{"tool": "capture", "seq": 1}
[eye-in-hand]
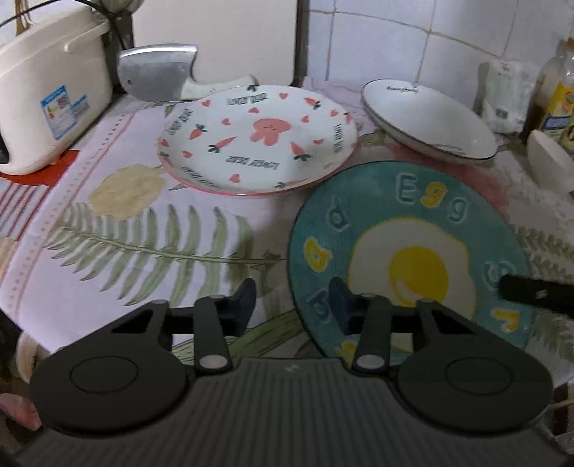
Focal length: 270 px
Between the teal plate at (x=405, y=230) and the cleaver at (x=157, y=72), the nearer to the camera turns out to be the teal plate.
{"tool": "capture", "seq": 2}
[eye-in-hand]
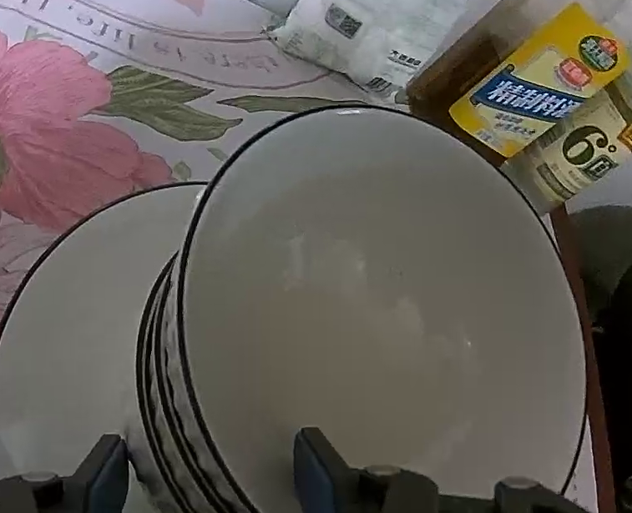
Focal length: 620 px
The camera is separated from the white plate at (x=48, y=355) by 16.5 centimetres.
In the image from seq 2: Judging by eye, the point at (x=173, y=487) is 12.6 centimetres from the camera.
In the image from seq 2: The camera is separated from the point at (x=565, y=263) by 51.9 centimetres.
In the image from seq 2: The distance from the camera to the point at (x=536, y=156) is 47.7 centimetres.
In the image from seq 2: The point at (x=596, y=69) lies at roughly 38.6 centimetres from the camera.
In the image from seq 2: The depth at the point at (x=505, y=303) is 17.8 centimetres.
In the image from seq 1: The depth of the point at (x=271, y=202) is 23.0 centimetres.
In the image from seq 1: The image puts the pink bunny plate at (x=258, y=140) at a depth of 27.6 centimetres.
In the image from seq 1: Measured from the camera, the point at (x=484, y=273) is 17.7 centimetres away.
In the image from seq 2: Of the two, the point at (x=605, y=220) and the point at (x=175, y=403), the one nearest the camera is the point at (x=175, y=403).
